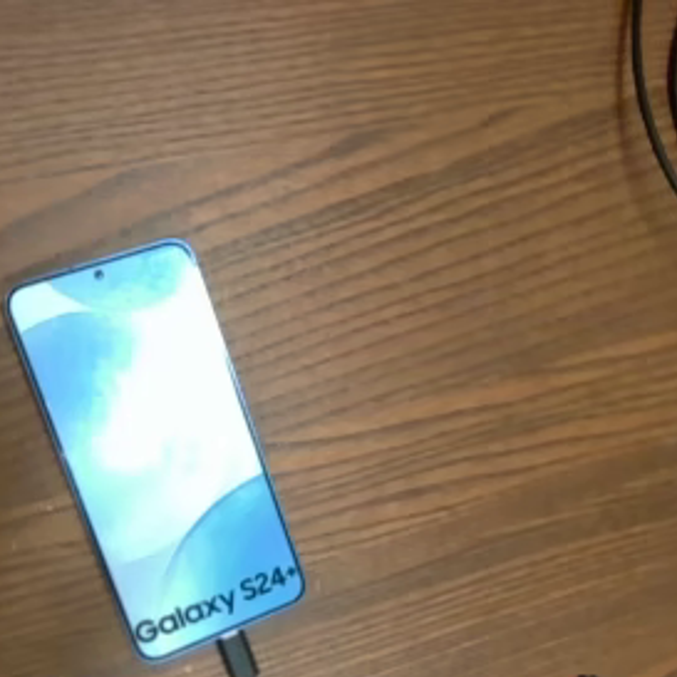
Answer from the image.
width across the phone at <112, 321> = 0.07 meters.
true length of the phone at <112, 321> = 0.16 meters.
